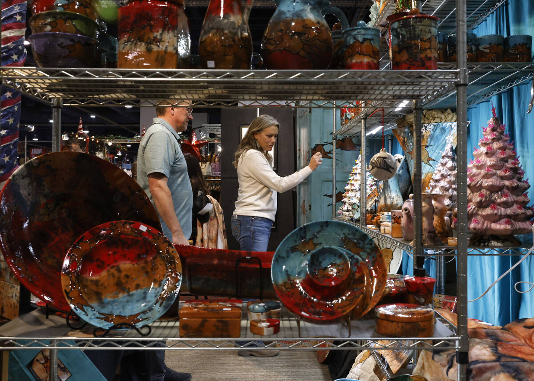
farther from lens, the large ceramic platter at (x=120, y=274) or the shelf post at (x=416, y=192) = The shelf post
the ceramic bowl at (x=64, y=50) depth = 154 cm
the spot at pixel (x=212, y=284) distance to camera = 171 cm
the ceramic bowl at (x=64, y=50)–the shelf post at (x=416, y=192) distance = 103 cm
depth of the spot at pixel (x=101, y=186) = 172 cm
sensor-to-spot at pixel (x=40, y=170) distance = 165 cm
